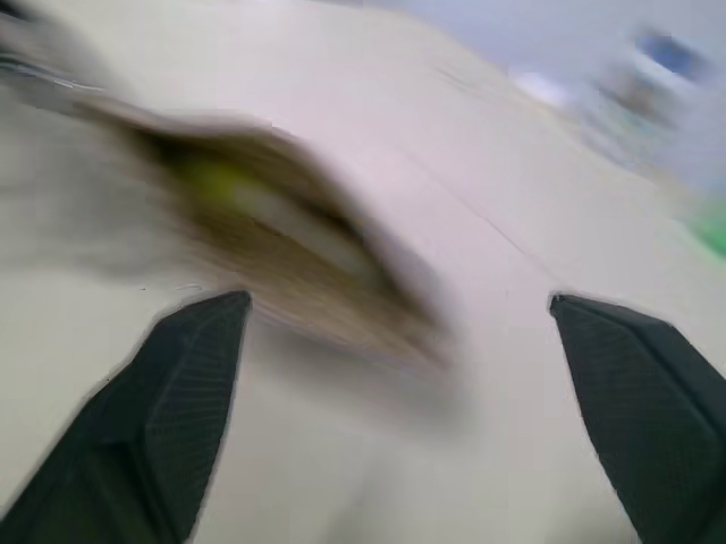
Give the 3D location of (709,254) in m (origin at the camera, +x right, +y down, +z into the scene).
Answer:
(0.326, -0.016, 0.409)

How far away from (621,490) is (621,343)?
0.025m

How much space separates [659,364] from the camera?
0.066m

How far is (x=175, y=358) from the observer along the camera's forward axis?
0.217 ft

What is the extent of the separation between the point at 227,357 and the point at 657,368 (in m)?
0.073

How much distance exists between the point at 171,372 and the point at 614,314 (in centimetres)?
7.4

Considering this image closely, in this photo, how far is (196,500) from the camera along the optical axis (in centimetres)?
7.1

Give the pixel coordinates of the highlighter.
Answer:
(210, 176)

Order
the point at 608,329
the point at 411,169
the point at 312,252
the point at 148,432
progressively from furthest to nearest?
the point at 411,169 > the point at 312,252 > the point at 608,329 > the point at 148,432

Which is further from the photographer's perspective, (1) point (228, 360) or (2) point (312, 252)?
(2) point (312, 252)

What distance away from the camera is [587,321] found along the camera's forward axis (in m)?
0.087

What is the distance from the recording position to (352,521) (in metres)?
0.138

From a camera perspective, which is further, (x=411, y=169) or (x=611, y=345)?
(x=411, y=169)

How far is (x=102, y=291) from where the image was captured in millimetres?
185

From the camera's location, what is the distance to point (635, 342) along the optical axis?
7.1cm

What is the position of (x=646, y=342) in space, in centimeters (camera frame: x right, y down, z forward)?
(4.6, 1.1, 7.0)

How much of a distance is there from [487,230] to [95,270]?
0.257m

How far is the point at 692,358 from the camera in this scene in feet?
0.218
